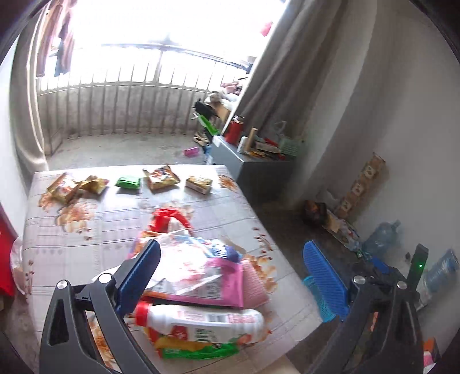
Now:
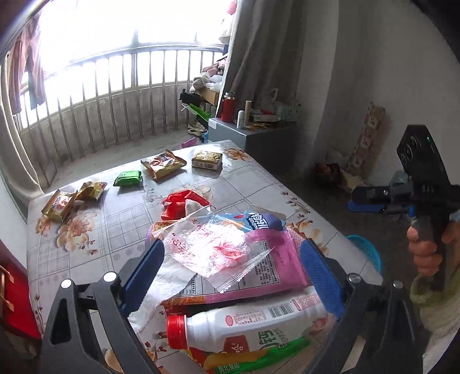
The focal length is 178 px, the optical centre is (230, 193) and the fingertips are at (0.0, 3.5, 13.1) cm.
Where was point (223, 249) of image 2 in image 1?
[187, 265]
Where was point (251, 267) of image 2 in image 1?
[203, 283]
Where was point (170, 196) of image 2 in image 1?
[159, 211]
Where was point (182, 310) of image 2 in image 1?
[149, 300]
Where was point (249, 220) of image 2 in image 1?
[213, 248]
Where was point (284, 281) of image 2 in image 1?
[225, 300]
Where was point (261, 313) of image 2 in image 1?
[202, 316]
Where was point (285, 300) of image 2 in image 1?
[222, 313]
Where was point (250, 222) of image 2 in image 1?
[213, 251]
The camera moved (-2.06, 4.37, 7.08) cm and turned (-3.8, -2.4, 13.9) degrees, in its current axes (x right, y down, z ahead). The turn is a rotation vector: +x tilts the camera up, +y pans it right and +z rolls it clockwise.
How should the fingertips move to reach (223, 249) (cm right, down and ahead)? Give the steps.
Same point in image 1: (187, 265)
Lens distortion: too large to triangulate
Depth by eye ≈ 20.1 cm
Right of the camera ≈ -0.8 cm
Down from the camera ≈ 6.5 cm
Offset = (right, down, depth) - fingertips = (-0.8, 6.5, 20.1) - (0.0, 3.5, 13.1) = (-0.8, 3.0, 7.0) cm
If I closed now, would that point be between the fingertips? no
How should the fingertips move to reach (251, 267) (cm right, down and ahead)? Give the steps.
Same point in image 1: (203, 283)
Lens distortion: too large to triangulate
Depth by eye ≈ 18.2 cm
Right of the camera ≈ 2.4 cm
Down from the camera ≈ 8.0 cm
Offset = (right, down, depth) - fingertips = (2.4, 8.0, 18.2) - (0.0, 3.5, 13.1) = (2.4, 4.5, 5.1) cm
If I closed now, would that point be between the fingertips? no
